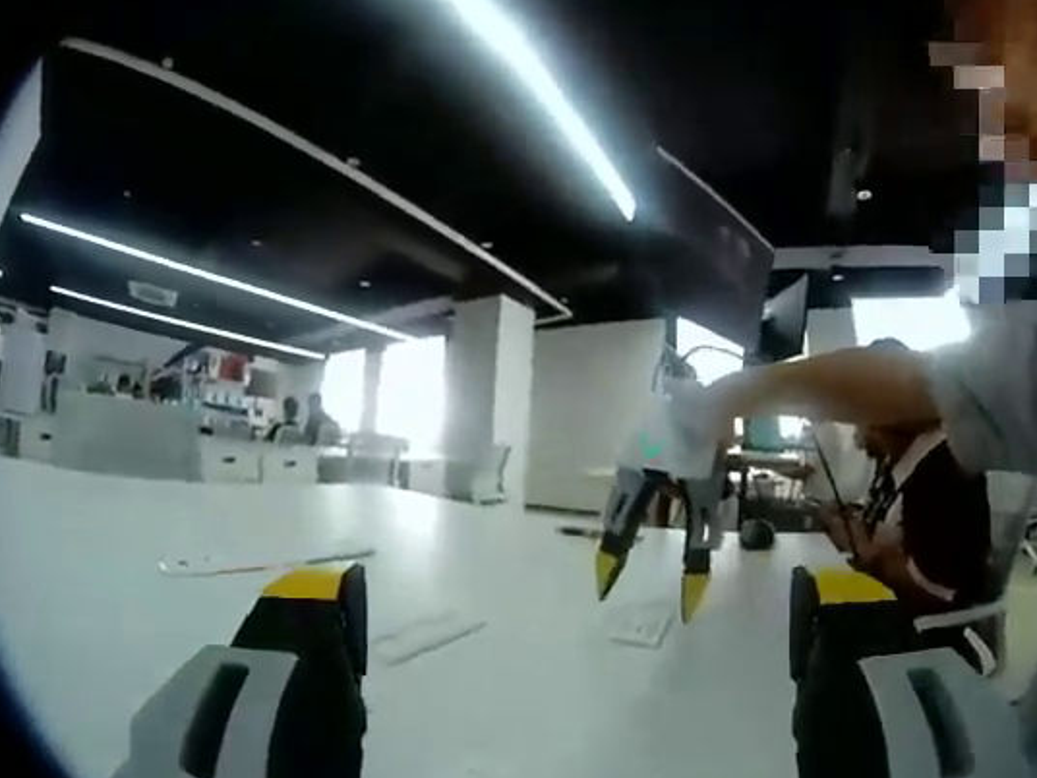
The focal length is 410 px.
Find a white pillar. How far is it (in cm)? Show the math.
Position in the image: (490, 335)
Edges: (447, 397), (528, 401)
Apparent size = √((528 - 447)² + (401 - 397)²) = 81 px
Physical size ≈ 95.4 cm
Distance = focal length · physical size / apparent size = 410 · 95.4 / 81 = 482.9 cm
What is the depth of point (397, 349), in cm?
546.5
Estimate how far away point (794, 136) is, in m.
2.18
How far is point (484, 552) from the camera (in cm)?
56.7
